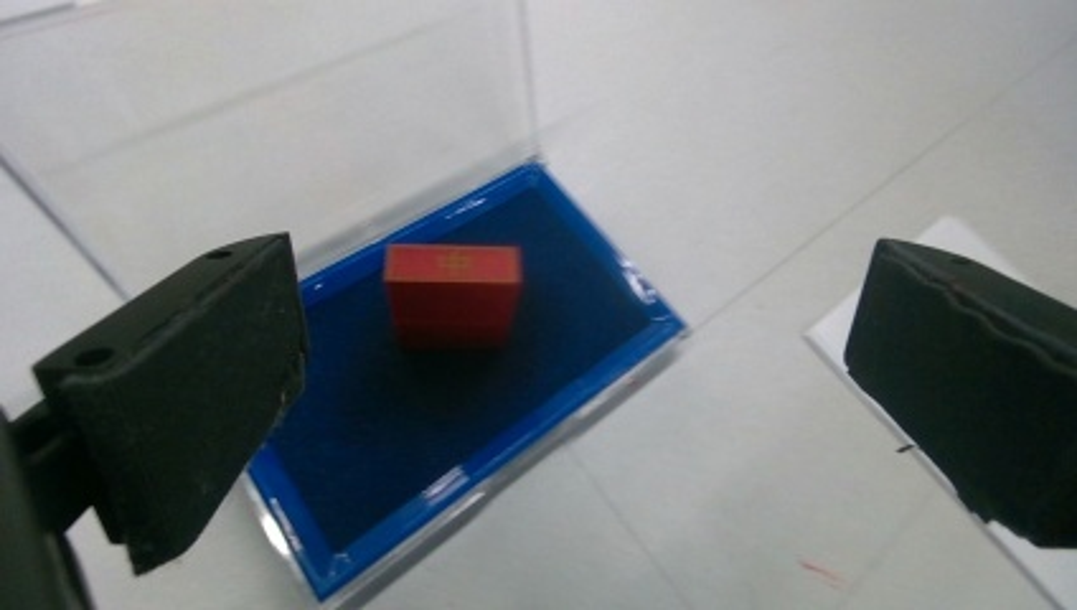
- is a 5 centimetres opening between the fingers wide enough for the red block at x=453, y=296?
- Yes.
- Which way in the image, up or down, should the robot move the blue-lined case at x=471, y=420 to put it at the red block at x=453, y=296?
- Up.
